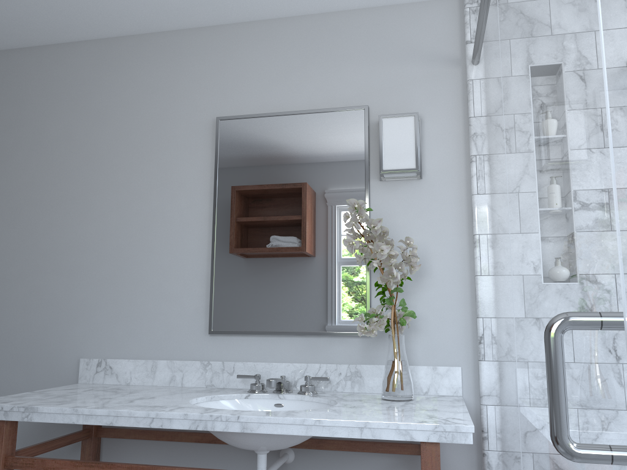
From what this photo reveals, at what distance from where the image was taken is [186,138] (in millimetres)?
2524

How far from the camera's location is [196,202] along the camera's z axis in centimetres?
246

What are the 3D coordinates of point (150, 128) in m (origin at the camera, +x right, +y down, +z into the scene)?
(-0.77, -0.51, 2.57)

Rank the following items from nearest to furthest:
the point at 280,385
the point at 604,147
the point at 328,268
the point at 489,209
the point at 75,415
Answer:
1. the point at 75,415
2. the point at 280,385
3. the point at 328,268
4. the point at 604,147
5. the point at 489,209

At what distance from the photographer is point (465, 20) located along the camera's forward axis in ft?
7.53

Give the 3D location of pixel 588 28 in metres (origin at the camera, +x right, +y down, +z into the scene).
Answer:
(1.53, -1.15, 3.02)

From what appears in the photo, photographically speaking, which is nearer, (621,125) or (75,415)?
(75,415)

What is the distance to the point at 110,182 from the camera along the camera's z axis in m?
2.57

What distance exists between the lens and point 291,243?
2309 mm

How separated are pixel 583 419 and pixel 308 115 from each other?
5.33ft

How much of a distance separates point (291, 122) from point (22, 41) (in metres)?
1.50

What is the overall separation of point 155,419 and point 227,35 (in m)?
1.75

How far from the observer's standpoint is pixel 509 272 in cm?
270

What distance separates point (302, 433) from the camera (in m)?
1.58

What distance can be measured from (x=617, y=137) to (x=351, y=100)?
1480mm

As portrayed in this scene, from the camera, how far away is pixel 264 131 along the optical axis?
2.42m

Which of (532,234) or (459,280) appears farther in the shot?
(532,234)

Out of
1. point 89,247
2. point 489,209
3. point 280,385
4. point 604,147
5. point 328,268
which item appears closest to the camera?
point 280,385

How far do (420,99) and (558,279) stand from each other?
101 centimetres

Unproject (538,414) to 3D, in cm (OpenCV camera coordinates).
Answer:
(89, 71, 214)

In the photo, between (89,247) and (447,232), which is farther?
(89,247)

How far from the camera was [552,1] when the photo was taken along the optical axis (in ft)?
10.0

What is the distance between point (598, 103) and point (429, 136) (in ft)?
4.02
